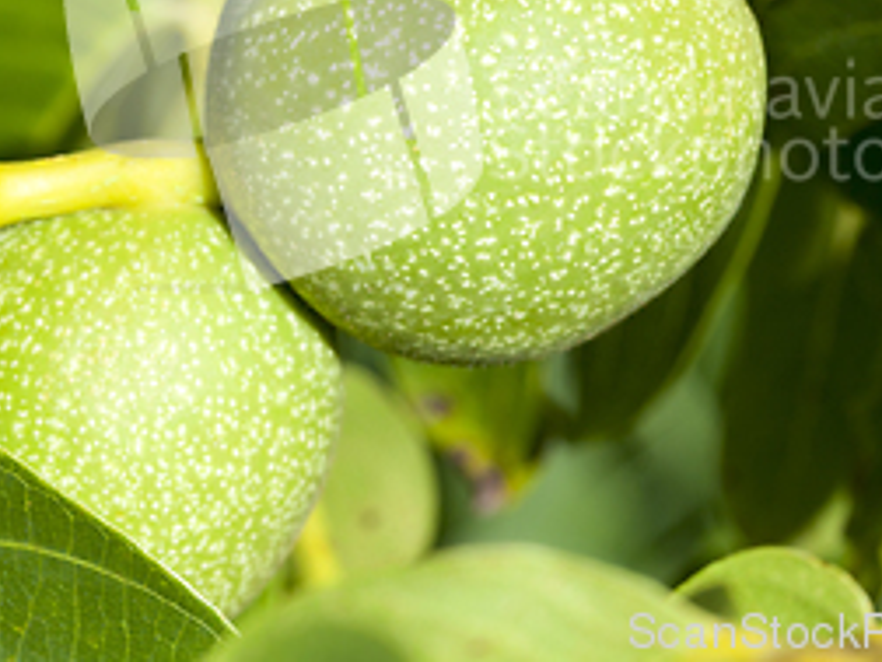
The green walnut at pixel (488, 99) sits 7.3 inches from the camera.
